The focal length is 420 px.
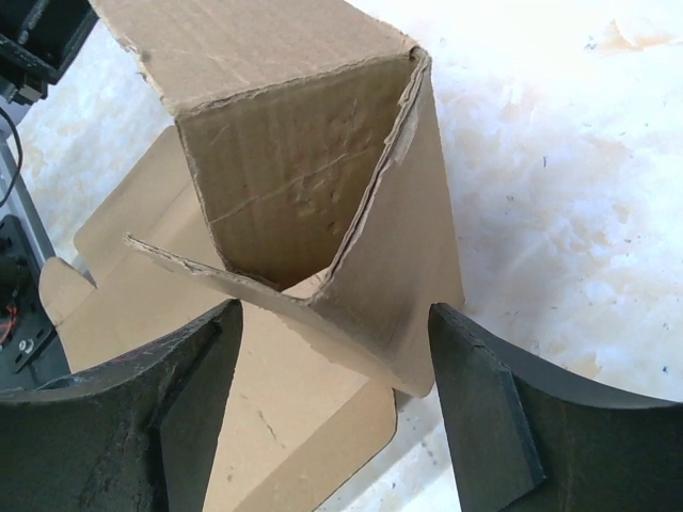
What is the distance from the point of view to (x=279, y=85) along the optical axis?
8.5 cm

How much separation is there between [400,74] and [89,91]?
0.56m

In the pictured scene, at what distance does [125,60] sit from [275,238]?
0.52m

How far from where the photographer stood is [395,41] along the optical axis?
0.10 m

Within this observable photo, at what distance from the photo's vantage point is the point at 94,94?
508 mm

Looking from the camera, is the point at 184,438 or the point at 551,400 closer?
the point at 551,400

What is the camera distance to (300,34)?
10.0cm

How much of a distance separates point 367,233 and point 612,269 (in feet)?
0.62

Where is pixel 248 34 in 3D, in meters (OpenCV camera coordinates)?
(-0.022, -0.053, 0.098)

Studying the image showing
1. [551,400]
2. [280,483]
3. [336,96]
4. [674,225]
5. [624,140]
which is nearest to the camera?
[551,400]

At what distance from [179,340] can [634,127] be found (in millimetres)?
271

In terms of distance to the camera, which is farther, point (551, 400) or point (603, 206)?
point (603, 206)

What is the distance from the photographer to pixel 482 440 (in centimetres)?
9.4

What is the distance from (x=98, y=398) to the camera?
6.4 cm

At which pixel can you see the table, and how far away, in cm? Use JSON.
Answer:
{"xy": [575, 161], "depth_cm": 25.0}

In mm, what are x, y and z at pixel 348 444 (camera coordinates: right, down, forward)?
(4, 117, 263)

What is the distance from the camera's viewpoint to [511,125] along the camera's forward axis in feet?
0.90

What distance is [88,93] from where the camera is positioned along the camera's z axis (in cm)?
51.5
